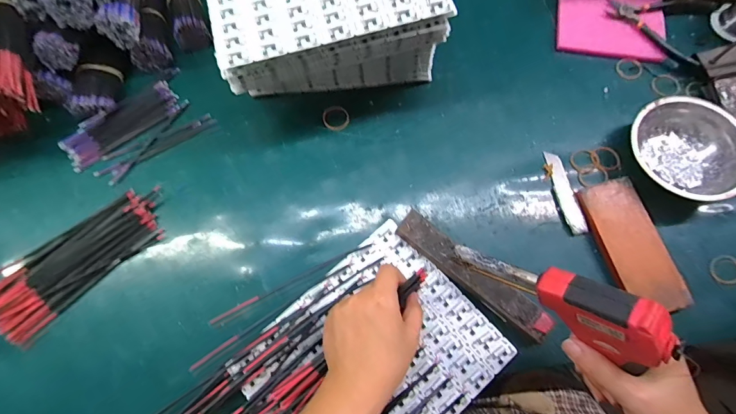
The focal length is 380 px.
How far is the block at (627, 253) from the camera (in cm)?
43.0
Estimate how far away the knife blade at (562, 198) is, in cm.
46.0
